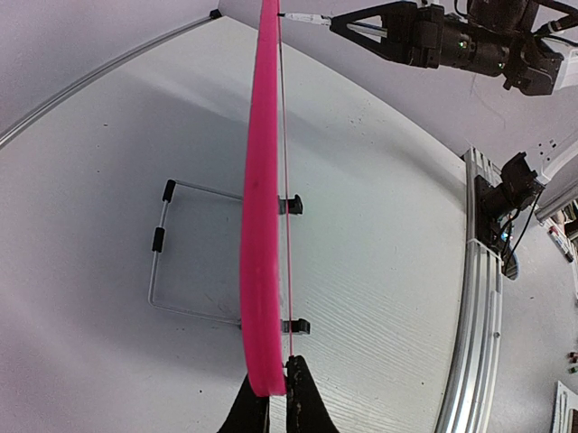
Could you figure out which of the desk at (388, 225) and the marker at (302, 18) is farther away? I think the desk.
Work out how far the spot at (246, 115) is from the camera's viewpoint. Roughly 48.0 cm.
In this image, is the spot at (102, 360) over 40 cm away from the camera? nope
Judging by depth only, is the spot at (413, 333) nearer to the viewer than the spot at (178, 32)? yep
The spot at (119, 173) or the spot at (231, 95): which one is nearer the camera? The spot at (119, 173) is closer to the camera.
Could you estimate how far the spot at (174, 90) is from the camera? 46.1 cm from the camera.
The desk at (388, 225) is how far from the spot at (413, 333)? Looks like 16.7 cm.
